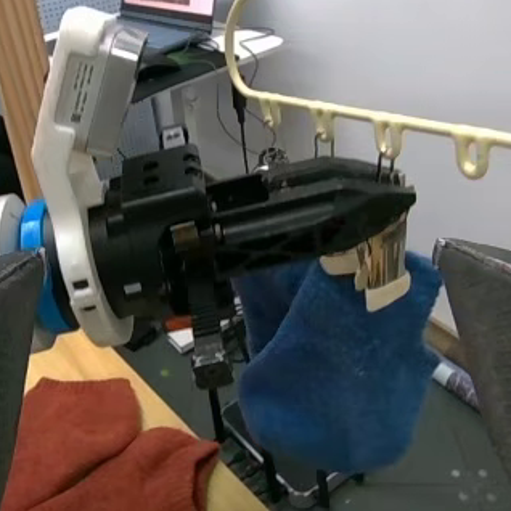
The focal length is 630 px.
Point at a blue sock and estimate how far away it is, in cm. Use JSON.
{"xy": [336, 380], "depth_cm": 28.2}
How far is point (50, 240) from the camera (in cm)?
22.9
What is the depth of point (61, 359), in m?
0.487
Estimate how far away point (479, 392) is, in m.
0.095
